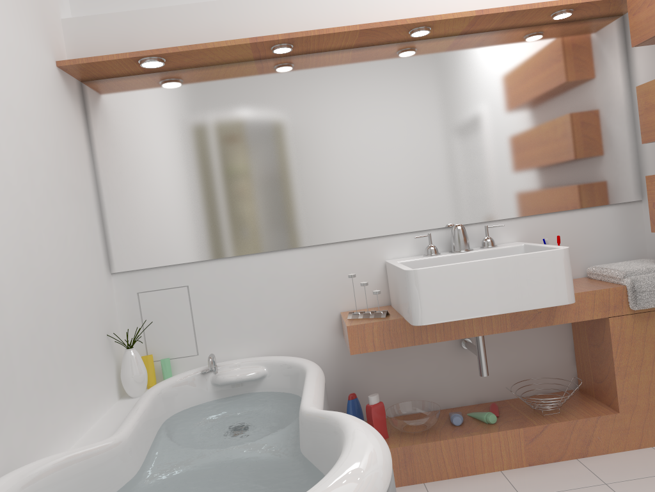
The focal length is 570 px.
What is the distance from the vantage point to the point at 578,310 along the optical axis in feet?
7.86

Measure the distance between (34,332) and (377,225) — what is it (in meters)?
1.51

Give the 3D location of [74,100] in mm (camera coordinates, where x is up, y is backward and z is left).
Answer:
(636, -2478, 1105)

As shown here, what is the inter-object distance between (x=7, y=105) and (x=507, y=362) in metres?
2.36

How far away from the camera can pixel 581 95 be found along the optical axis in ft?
8.89

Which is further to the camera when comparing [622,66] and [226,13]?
[622,66]

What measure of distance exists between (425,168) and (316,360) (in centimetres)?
105

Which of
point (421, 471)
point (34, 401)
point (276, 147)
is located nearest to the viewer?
point (34, 401)

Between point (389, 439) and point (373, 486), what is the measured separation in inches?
55.0

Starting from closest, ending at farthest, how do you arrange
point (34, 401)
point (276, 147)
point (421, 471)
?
point (34, 401)
point (421, 471)
point (276, 147)

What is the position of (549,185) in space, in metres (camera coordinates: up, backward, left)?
(0.29, -2.72, -1.06)

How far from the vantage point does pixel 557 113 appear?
2.71 m

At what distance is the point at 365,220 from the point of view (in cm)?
268

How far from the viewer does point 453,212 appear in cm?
270

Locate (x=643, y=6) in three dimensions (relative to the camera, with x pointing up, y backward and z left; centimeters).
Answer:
(97, -230, -128)

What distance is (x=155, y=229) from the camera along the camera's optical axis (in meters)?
2.64

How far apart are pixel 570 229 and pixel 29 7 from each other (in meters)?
2.52

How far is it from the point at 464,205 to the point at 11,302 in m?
1.92

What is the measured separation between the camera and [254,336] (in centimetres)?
269

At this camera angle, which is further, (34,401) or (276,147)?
(276,147)

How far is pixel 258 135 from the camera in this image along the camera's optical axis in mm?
2642

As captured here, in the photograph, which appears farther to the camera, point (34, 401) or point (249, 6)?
point (249, 6)

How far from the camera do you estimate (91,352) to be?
2.28 metres
